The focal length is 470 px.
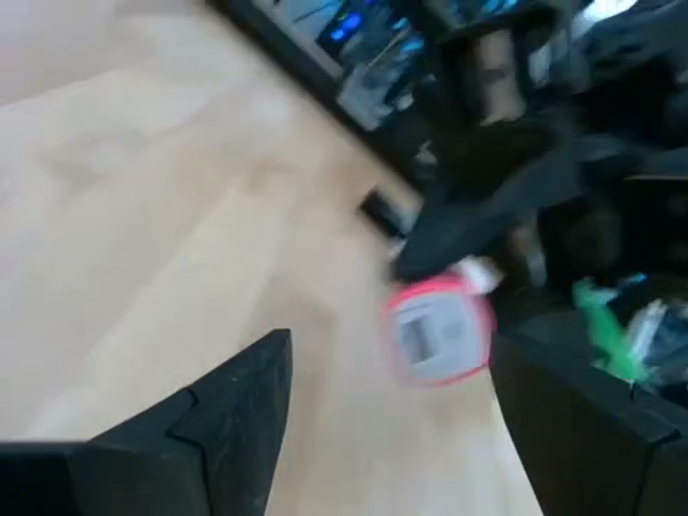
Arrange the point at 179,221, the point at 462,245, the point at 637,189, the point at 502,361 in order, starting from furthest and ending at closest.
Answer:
the point at 179,221
the point at 637,189
the point at 462,245
the point at 502,361

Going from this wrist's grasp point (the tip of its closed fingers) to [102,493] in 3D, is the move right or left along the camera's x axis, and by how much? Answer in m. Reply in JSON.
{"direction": "left", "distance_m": 0.031}

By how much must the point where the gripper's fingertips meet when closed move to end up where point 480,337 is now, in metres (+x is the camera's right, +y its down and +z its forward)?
(0.029, 0.003, 0.026)

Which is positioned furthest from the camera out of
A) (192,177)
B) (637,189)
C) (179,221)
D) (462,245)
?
(192,177)

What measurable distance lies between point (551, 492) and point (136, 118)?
263 millimetres

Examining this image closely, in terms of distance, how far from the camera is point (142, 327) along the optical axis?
0.587 ft

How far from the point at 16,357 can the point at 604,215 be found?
215 mm

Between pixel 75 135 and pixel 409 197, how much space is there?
0.34 meters

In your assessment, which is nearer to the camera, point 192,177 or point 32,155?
point 32,155

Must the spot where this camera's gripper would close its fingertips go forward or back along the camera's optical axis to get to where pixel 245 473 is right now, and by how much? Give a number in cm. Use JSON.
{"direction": "back", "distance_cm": 3.6}

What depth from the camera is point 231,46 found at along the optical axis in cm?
41.8

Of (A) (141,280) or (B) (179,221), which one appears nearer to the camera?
(A) (141,280)

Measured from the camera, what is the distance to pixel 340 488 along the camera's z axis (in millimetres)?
195

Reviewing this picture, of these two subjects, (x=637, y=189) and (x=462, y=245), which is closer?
(x=462, y=245)

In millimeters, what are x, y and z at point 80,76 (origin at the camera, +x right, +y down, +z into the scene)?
(-141, -97, 248)

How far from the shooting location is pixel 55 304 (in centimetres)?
16.1

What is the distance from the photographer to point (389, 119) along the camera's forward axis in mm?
503

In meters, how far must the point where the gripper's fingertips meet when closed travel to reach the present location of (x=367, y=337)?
0.17

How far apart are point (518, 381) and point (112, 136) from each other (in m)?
0.23

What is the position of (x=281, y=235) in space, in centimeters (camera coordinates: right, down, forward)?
(-3.8, -1.3, 28.5)

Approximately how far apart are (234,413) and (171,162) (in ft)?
0.71

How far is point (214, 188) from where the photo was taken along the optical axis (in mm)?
267

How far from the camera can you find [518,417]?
0.09m

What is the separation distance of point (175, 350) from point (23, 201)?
0.08 metres

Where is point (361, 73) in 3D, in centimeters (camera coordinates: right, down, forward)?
(2.1, -21.9, 55.3)

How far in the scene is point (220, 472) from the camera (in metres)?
0.06

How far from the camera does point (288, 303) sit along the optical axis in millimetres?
248
